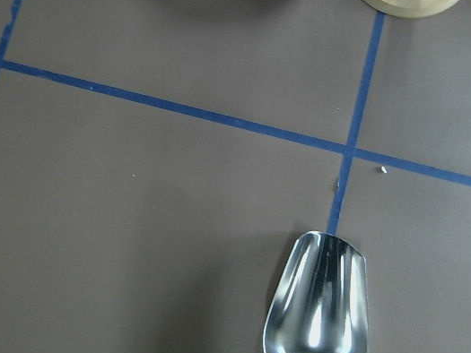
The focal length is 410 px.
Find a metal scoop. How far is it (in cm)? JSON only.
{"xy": [317, 321], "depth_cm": 39.5}
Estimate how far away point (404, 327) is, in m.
0.417
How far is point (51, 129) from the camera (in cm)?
45.5
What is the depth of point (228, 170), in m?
0.444
